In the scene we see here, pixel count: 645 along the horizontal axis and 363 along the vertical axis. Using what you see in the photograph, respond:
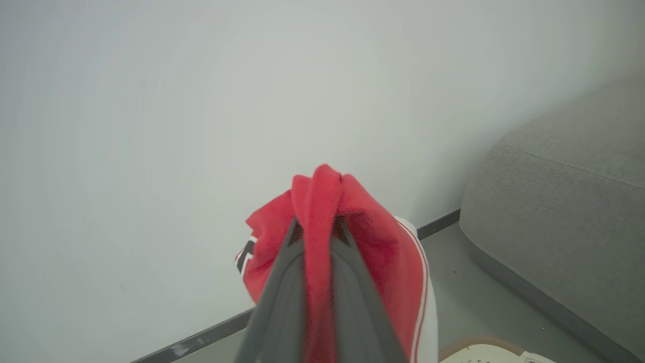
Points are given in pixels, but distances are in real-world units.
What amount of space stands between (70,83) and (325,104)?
323mm

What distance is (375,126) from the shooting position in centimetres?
45.4

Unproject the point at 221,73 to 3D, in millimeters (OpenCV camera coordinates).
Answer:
(-133, -137, 321)

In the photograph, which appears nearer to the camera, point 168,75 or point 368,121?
point 168,75

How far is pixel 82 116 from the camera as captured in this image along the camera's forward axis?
0.281 meters

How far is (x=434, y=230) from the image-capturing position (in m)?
0.682

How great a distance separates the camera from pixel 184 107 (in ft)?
1.054

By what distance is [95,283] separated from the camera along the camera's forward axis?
0.368 metres

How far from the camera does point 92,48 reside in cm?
25.9

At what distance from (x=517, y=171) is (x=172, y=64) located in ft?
1.732

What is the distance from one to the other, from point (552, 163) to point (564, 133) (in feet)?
0.223

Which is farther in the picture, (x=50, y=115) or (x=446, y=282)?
(x=446, y=282)

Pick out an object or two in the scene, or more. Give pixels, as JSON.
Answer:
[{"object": "red garment", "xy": [373, 247]}]

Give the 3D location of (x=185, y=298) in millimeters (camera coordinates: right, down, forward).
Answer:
(-253, 226, 445)

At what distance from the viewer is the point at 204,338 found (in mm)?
499

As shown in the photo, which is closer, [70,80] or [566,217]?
[70,80]

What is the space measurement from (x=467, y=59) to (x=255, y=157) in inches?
17.58

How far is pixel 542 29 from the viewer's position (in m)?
0.512
